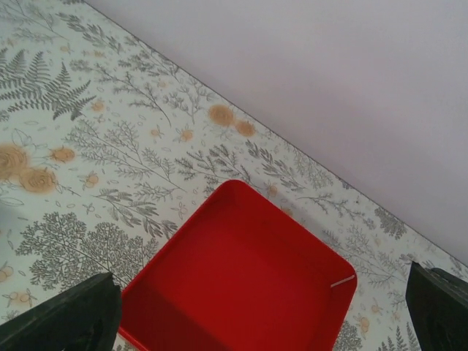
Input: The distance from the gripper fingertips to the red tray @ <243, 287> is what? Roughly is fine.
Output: 27 cm
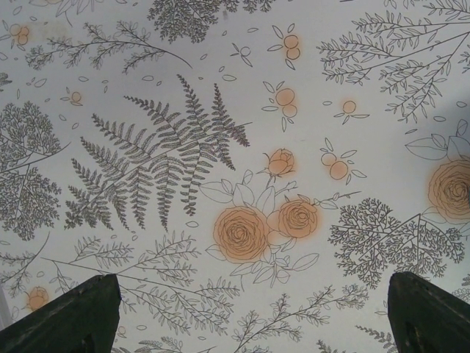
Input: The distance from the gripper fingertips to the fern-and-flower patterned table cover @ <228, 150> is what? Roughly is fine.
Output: 14 cm
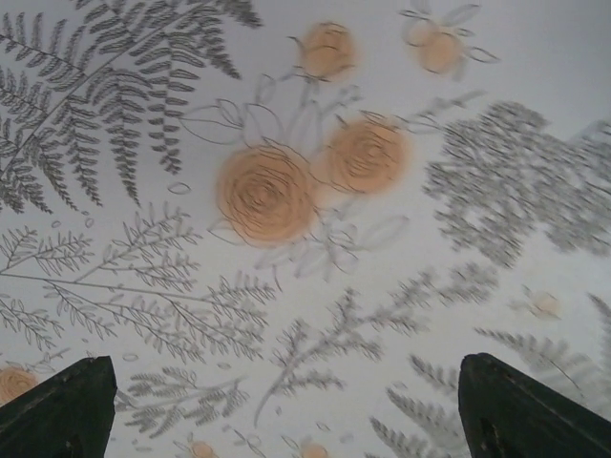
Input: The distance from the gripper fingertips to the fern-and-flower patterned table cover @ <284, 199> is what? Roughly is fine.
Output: 8 cm
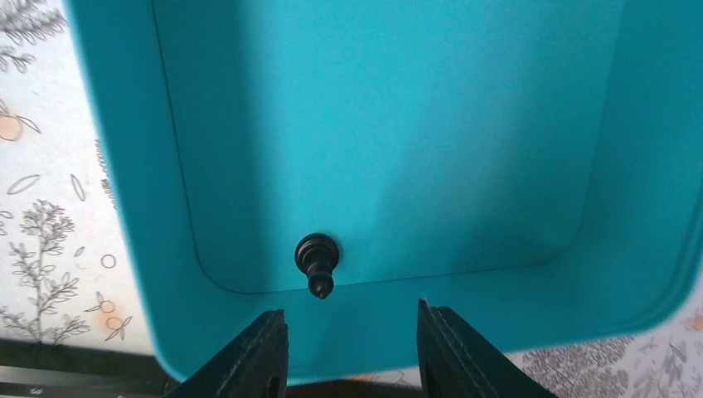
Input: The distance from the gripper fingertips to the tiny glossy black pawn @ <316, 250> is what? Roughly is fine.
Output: 6 cm
